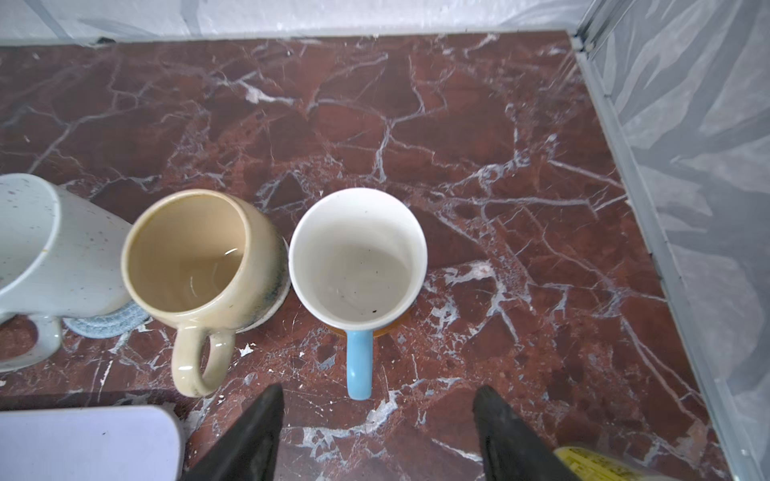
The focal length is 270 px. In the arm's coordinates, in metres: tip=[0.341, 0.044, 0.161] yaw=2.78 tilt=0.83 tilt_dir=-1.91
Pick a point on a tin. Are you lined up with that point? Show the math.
Tin: at (600, 464)
Where the gripper would land if it went straight down: (374, 380)
Gap right in the image: about 0.156 m
Gap up in the image: about -0.056 m
Image right, in the arm's axes = (cos(yaw), sin(yaw)) = (cos(2.78), sin(2.78)) = (-0.935, 0.354)
Image up, in the arm's axes = (-sin(yaw), cos(yaw)) = (-0.354, -0.935)
Move = gap right * image right + gap up * image up = 0.156 * (-0.935, 0.354) + (-0.056) * (-0.354, -0.935) = (-0.126, 0.108) m
Goal = tip + move = (0.341, 0.044) + (-0.126, 0.108) = (0.215, 0.152) m
Length of the move = sqrt((-0.126)^2 + 0.108^2) = 0.166 m
Lined up (within 0.02 m)? 0.166 >= 0.02, so no
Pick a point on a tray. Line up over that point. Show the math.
Tray: at (84, 441)
Where the gripper would land if it went straight down: (374, 380)
Gap right in the image: about -0.245 m
Gap up in the image: about -0.049 m
Image right, in the arm's axes = (cos(yaw), sin(yaw)) = (cos(2.78), sin(2.78)) = (-0.935, 0.354)
Image up, in the arm's axes = (-sin(yaw), cos(yaw)) = (-0.354, -0.935)
Move = gap right * image right + gap up * image up = -0.245 * (-0.935, 0.354) + (-0.049) * (-0.354, -0.935) = (0.246, -0.041) m
Goal = tip + move = (0.341, 0.044) + (0.246, -0.041) = (0.587, 0.003) m
Length of the move = sqrt(0.246^2 + (-0.041)^2) = 0.249 m
Lined up to begin with (within 0.02 m)? 0.249 >= 0.02, so no
